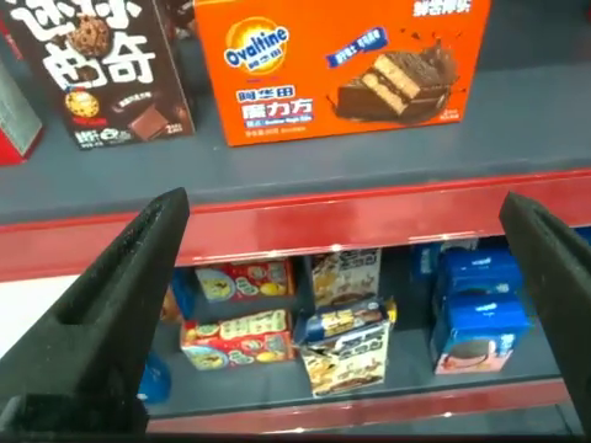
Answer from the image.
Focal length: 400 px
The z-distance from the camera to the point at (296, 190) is 27.4 centimeters.
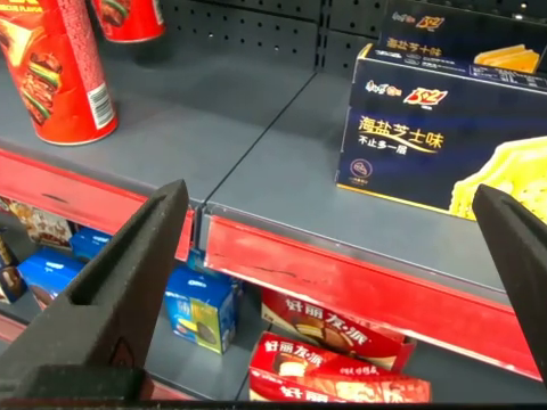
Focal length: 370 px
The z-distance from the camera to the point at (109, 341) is 7.3 centimeters.
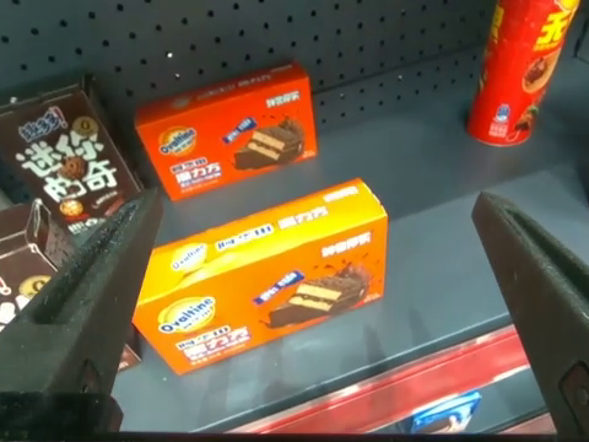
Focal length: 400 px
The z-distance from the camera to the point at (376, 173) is 43.5 centimeters.
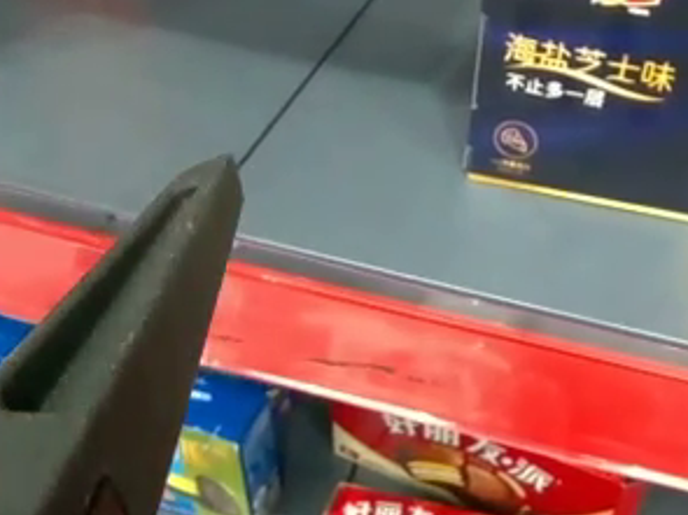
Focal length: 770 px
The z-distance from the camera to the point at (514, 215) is 29.1 centimeters.
